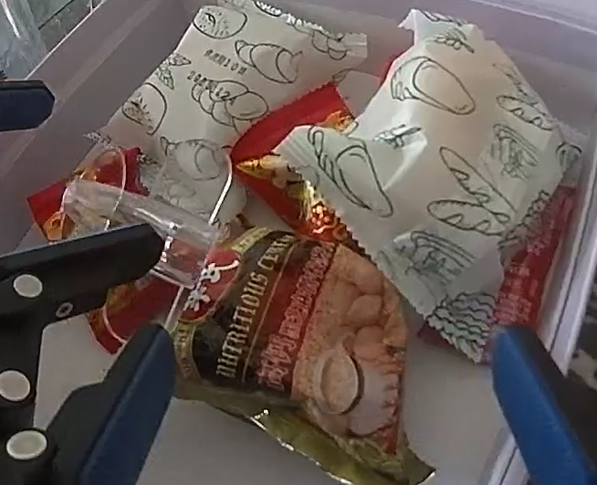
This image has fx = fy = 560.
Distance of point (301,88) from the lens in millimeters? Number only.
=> 212
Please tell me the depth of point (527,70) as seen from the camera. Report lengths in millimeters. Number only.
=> 202
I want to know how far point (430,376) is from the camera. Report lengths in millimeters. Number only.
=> 179
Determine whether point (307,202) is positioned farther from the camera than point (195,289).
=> yes
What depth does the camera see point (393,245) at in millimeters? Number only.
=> 162
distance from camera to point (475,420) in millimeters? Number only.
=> 168
